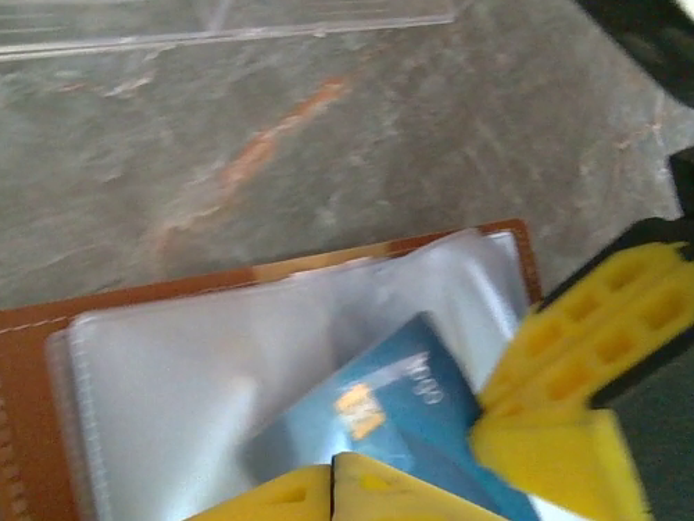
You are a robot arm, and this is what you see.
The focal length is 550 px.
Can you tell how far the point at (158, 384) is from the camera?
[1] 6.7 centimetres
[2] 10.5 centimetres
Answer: [2]
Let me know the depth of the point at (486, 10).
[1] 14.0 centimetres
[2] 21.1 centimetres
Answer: [2]
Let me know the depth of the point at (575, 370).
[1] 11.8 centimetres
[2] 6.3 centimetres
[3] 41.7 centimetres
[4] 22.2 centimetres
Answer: [1]
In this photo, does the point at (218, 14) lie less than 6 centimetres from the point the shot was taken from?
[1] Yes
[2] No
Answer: [2]
